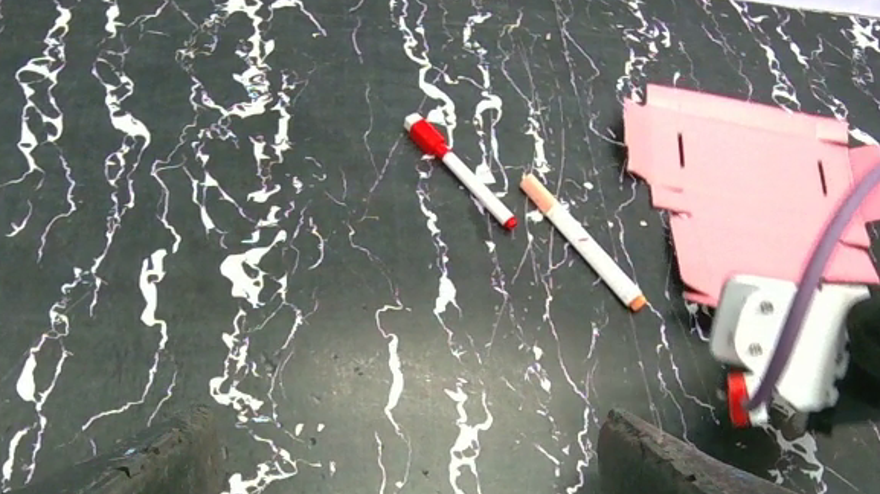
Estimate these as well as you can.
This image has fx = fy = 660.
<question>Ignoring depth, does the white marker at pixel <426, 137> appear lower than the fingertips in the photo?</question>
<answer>No.</answer>
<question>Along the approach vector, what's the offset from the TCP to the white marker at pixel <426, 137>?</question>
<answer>13.0 in.</answer>
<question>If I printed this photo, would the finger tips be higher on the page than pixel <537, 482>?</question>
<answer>Yes.</answer>
